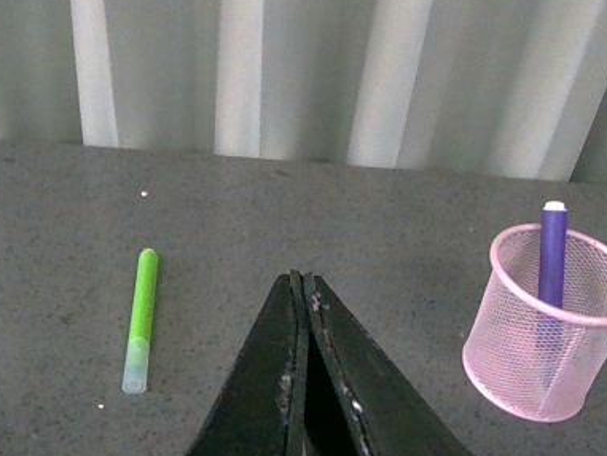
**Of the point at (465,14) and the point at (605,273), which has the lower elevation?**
point at (605,273)

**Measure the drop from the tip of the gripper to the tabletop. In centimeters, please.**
27.1

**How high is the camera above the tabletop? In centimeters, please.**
34.1

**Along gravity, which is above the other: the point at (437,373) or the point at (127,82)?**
point at (127,82)

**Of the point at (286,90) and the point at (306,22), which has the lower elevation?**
point at (286,90)

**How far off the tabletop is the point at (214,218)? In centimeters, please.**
0.0

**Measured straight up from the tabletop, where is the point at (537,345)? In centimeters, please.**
6.4

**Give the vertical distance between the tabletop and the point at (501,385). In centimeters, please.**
1.8

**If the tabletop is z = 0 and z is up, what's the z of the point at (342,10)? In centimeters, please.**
15.9

